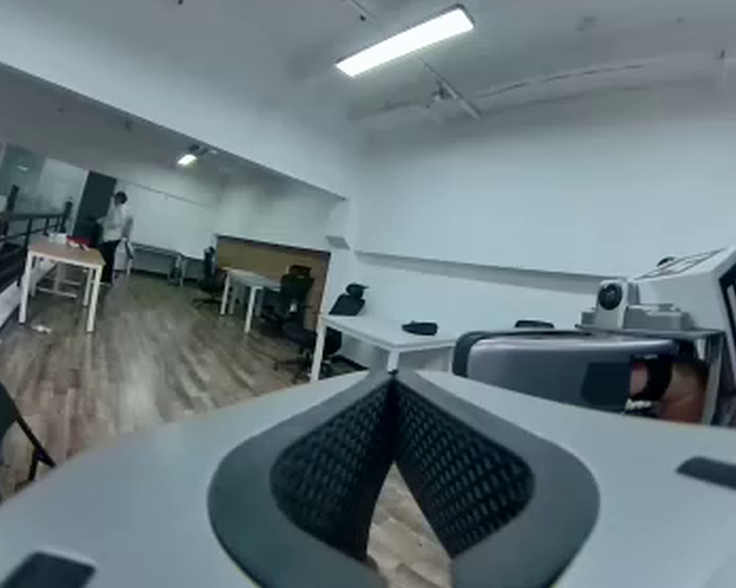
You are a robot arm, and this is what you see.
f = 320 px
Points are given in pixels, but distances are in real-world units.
Input: Give an estimate of the distance between the spot at (285, 117) and the spot at (622, 272).
Output: 3.68 m.
Input: How far are the spot at (586, 217) and the spot at (274, 160) from each other?
Output: 3.16 m.
Input: What is the distance between the camera and the spot at (586, 217)?
Output: 2.25 m.
